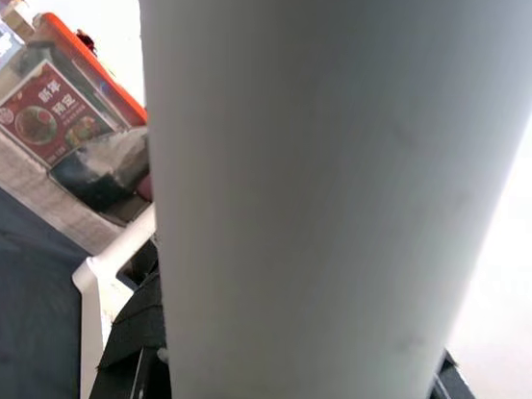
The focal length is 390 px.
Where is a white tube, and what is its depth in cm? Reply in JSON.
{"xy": [338, 114], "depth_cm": 3.6}
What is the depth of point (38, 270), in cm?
51.7
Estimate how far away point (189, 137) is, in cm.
4.3
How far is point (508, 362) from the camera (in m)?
0.618
